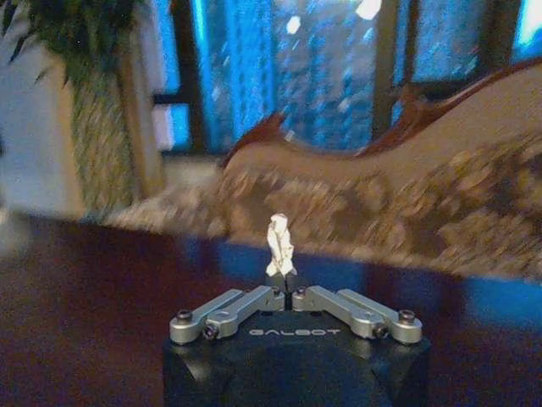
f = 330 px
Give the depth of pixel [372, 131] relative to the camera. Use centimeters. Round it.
Looks like 213 centimeters.
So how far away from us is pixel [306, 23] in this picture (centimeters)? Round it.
It's roughly 205 centimeters from the lens.
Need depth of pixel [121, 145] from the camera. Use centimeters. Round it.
179 centimeters or so.
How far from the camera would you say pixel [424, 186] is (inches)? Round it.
It's 44 inches away.
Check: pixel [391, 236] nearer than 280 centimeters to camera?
Yes
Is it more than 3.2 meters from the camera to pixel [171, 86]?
No
